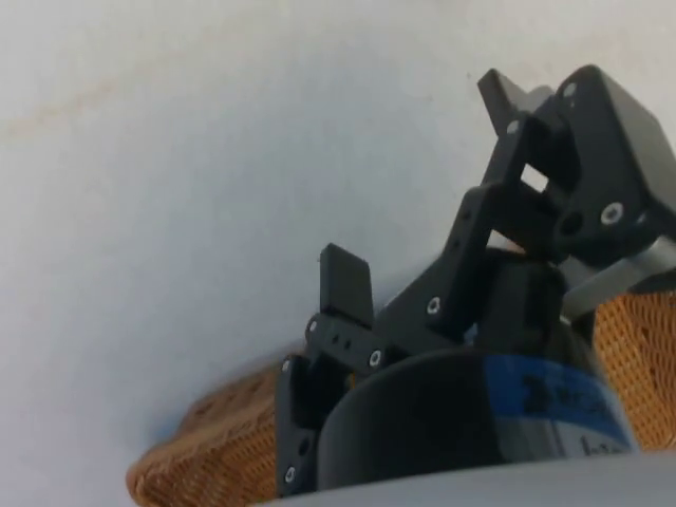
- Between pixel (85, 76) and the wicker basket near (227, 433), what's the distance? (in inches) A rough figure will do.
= 9
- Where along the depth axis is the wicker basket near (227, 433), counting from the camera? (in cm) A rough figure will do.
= 41
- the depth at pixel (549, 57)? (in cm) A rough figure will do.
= 33
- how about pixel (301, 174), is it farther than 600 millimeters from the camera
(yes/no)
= no
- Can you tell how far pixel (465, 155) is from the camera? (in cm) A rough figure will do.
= 37
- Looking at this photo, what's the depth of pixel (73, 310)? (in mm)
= 428
